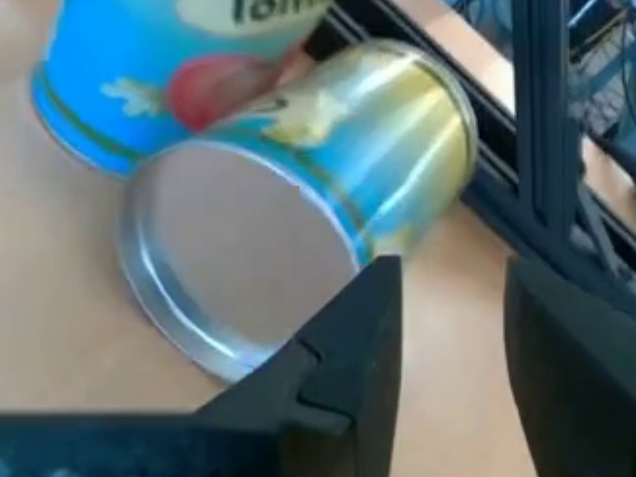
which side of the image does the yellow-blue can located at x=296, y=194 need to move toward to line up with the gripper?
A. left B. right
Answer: B
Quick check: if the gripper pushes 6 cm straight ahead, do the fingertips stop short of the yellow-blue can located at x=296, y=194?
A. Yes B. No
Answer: B
